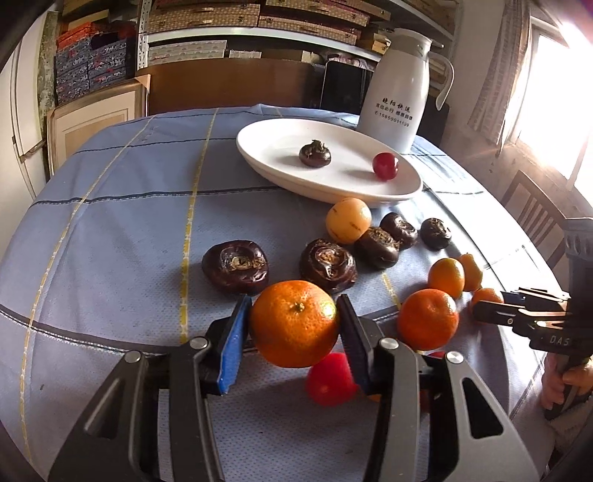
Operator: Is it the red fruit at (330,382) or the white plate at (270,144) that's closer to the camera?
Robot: Looks like the red fruit.
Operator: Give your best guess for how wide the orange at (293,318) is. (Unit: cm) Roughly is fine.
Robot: Around 4 centimetres, I'd say.
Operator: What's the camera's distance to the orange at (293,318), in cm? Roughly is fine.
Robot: Roughly 10 centimetres.
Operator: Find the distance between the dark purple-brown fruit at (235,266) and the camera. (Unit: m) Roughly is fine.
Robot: About 0.15 metres.
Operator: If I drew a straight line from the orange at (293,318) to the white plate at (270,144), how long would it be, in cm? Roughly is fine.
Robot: Roughly 29 centimetres in a straight line.
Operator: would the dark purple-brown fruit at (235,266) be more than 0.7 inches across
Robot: Yes
